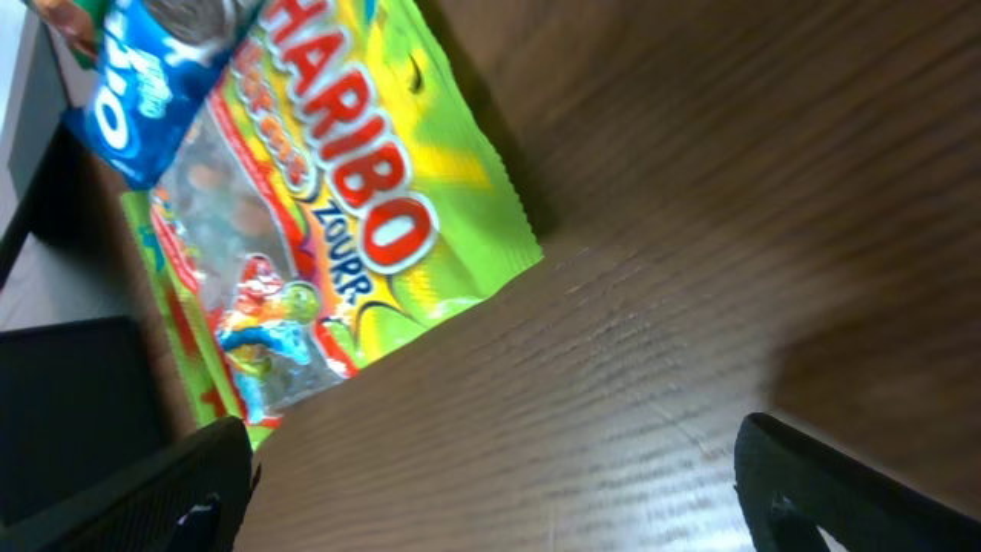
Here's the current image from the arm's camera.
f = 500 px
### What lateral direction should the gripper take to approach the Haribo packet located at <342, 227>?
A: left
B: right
A

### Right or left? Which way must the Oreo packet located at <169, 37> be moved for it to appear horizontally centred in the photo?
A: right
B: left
A

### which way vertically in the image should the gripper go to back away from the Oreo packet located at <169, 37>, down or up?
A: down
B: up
A

